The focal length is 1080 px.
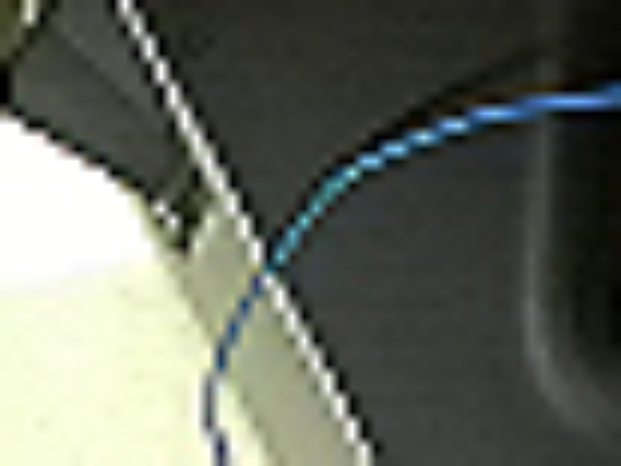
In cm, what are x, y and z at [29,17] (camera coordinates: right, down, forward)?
(-9.8, -7.9, 42.0)

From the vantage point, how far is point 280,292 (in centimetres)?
41.6

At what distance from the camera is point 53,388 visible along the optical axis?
75.5 centimetres

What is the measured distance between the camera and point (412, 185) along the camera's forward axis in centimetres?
42.1

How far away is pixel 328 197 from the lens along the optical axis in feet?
1.349

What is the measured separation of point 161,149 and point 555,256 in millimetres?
170

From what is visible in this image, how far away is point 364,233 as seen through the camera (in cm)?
42.0

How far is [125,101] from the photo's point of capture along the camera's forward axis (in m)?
0.458

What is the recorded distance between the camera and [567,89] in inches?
16.93

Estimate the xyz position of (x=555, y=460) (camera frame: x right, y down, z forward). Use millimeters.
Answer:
(102, 95, 451)

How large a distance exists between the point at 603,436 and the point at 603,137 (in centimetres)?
12.9

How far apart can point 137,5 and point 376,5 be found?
85 millimetres

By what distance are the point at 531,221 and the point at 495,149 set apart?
33 millimetres

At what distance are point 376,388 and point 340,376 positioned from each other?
0.015 metres

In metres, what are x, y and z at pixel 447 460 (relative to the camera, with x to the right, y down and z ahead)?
(0.055, 0.090, 0.438)

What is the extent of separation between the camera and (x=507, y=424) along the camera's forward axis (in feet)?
1.451

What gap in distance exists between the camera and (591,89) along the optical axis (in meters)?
0.427
